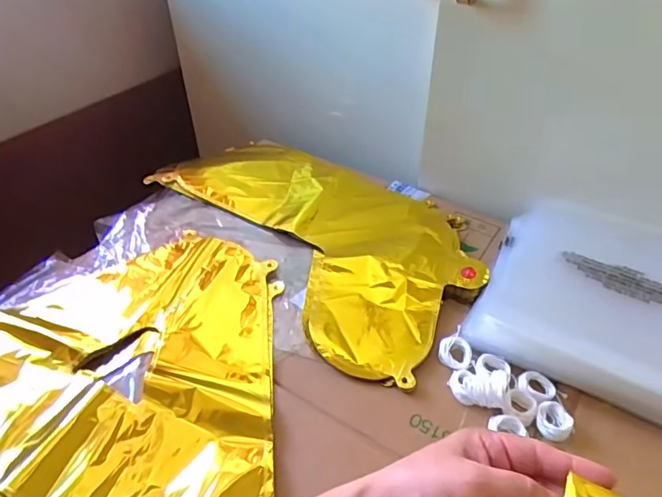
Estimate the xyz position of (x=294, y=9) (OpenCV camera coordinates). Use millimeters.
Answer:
(-60, -393, 840)

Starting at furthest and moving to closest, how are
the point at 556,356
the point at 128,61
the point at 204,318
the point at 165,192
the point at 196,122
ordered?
the point at 128,61
the point at 196,122
the point at 165,192
the point at 204,318
the point at 556,356

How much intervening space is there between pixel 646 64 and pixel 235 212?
54.1 centimetres

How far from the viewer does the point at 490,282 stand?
0.493 m

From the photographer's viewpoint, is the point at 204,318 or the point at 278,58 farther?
the point at 278,58

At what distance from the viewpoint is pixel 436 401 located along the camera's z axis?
1.366 feet

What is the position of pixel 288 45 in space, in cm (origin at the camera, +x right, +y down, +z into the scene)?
(-7.2, -34.8, 87.4)

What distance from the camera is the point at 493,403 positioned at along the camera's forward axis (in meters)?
0.398

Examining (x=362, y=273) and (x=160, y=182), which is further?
(x=160, y=182)

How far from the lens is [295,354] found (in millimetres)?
450

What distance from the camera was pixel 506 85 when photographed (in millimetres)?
679

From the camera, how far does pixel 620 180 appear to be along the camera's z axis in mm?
672

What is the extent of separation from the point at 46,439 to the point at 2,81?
0.983 meters

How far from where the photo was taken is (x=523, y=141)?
2.282 feet

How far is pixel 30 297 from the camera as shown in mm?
516

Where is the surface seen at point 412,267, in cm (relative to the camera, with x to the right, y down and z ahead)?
(8.3, 1.9, 51.9)

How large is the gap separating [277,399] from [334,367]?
56 millimetres

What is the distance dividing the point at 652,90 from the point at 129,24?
0.964 metres

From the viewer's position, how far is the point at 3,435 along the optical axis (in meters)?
0.404

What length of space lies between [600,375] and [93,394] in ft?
1.364

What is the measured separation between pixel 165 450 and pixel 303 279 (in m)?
0.207

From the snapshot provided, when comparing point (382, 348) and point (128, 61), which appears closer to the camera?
point (382, 348)

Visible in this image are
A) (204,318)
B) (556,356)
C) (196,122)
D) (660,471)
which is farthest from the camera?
(196,122)
